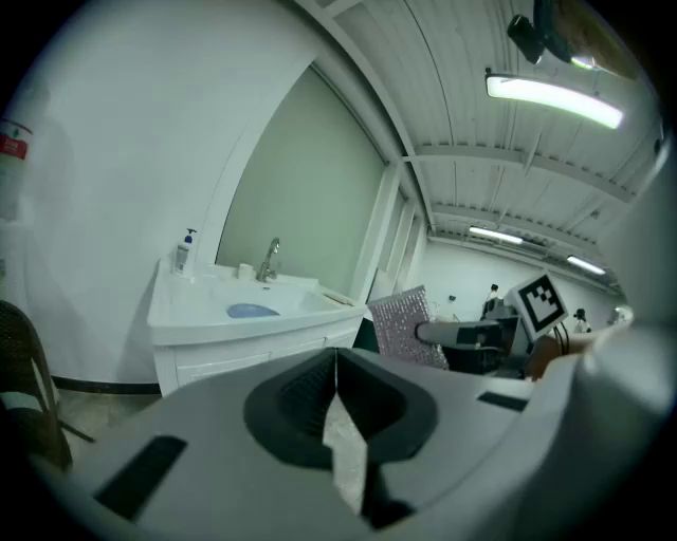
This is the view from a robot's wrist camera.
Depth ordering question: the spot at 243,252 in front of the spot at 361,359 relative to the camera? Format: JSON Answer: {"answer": false}
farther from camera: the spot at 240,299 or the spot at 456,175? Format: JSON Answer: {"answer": "spot at 456,175"}
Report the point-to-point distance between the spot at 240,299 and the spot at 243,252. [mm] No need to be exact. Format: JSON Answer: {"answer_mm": 351}
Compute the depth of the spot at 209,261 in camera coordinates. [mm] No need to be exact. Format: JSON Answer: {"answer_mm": 648}
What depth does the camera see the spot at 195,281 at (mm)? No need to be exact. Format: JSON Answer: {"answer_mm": 516}
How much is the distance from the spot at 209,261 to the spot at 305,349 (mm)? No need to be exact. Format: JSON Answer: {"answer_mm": 607}
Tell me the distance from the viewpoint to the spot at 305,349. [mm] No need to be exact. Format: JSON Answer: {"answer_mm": 624}
